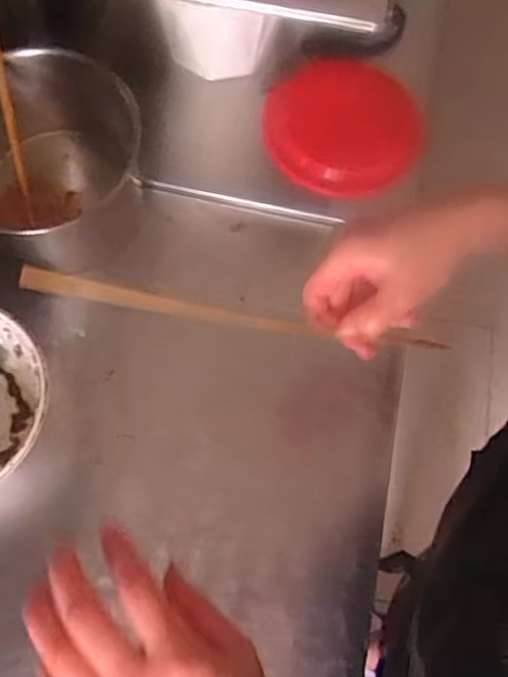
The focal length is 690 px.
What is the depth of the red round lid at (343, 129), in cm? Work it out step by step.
Edges: (262, 129), (423, 129)
Physical size ≈ 16.5 cm
Apparent size = 423 − 262 = 161 px
Distance from the camera = focal length × physical size / apparent size = 690 × 16.5 / 161 = 70.7 cm
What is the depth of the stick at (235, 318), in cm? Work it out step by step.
Edges: (19, 277), (445, 347)
Physical size ≈ 26.8 cm
Apparent size = √((445 − 19)² + (347 − 277)²) = 432 px
Distance from the camera = focal length × physical size / apparent size = 690 × 26.8 / 432 = 42.8 cm
